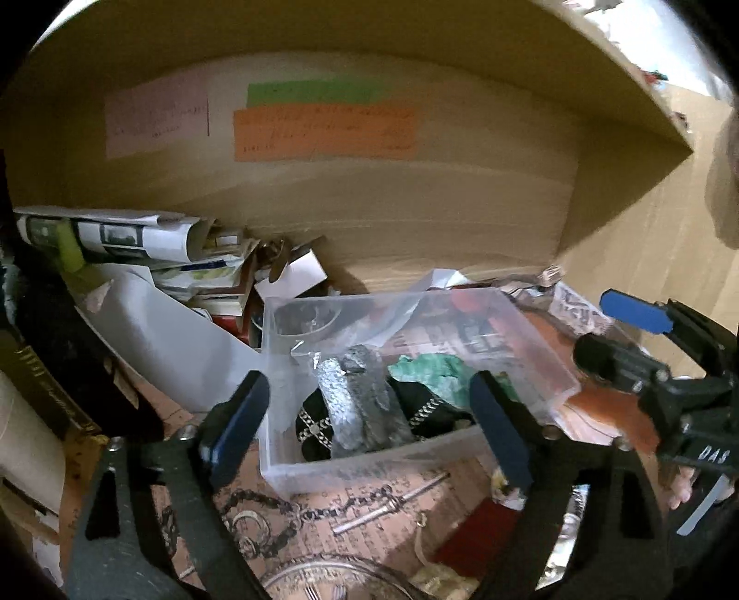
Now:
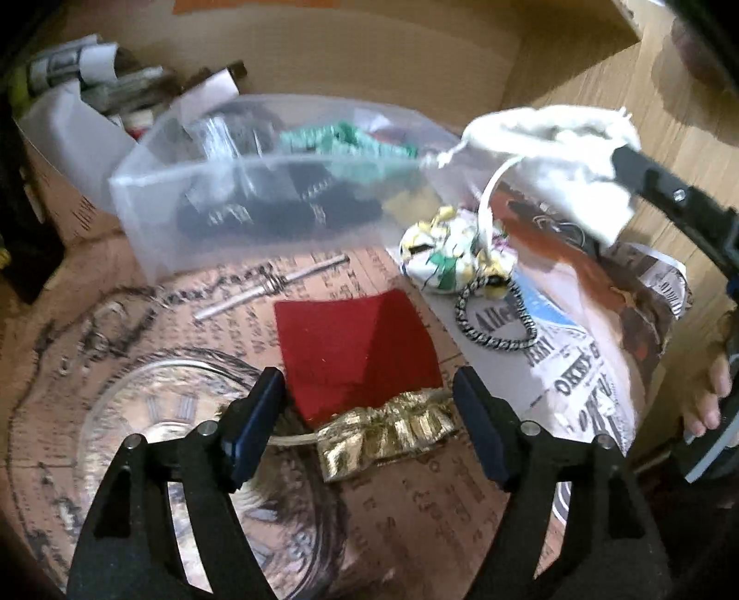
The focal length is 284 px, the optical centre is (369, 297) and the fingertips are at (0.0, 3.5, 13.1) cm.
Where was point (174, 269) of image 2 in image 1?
[307, 490]
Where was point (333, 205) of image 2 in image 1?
[437, 433]
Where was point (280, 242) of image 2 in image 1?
[393, 464]
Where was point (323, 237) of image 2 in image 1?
[428, 456]
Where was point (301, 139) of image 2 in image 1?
[411, 375]
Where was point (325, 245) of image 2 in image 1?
[430, 464]
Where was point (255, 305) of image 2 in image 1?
[381, 521]
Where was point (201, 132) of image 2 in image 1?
[315, 371]
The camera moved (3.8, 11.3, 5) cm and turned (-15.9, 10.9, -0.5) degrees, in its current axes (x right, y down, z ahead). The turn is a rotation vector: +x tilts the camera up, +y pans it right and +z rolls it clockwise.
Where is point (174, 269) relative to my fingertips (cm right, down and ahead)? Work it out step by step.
Match in image 1: (307, 490)
Lens distortion: too large to triangulate
Depth ≈ 14.6 cm
Right of the camera ≈ -12.2 cm
Down from the camera ≈ -1.8 cm
Offset = (right, down, depth) - fingertips = (-12.2, -1.8, 14.6) - (0.0, 3.5, 13.1) = (-12.2, -5.3, 1.5) cm
Would the fingertips close on that exact spot? no
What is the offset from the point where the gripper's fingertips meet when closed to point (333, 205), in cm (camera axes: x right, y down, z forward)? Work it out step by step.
Match in image 1: (437, 433)
Lens distortion: too large to triangulate
Depth ≈ 16.0 cm
Right of the camera ≈ -2.1 cm
Down from the camera ≈ -5.4 cm
Offset = (right, down, depth) - fingertips = (-2.1, -5.4, 16.0) - (0.0, 3.5, 13.1) = (-2.1, -8.9, 2.9) cm
Would the fingertips close on that exact spot? no
